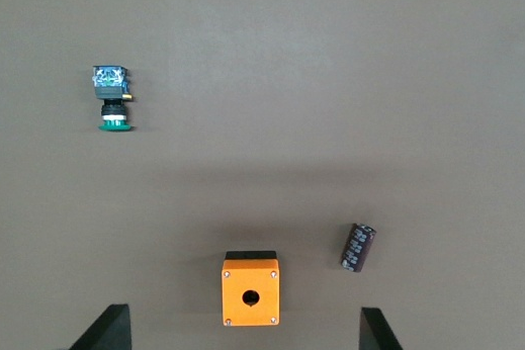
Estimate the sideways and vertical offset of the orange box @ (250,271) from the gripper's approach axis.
left by 1.7 cm, then down by 9.9 cm
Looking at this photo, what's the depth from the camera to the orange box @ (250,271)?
about 49.0 cm
